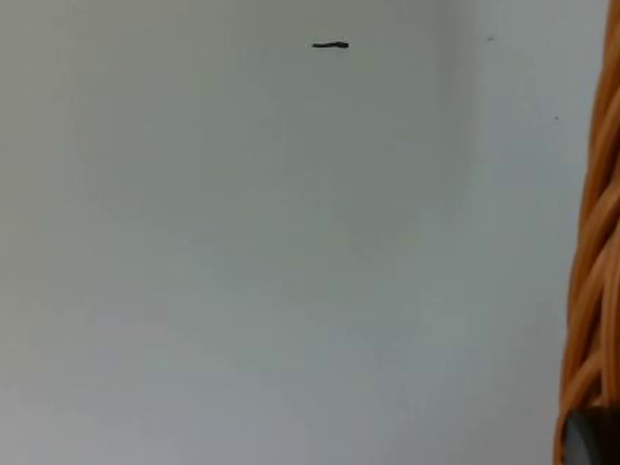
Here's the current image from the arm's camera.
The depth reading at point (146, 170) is 30.8 centimeters.
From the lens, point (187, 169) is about 31.4 centimeters away.
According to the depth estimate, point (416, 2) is 33.2 centimeters from the camera.
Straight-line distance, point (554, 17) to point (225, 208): 15.5 centimeters.
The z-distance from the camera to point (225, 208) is 32.3 centimeters.
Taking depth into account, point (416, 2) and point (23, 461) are 22.1 centimeters apart.
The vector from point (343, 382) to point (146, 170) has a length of 12.1 centimeters.
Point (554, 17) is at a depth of 35.6 centimeters.
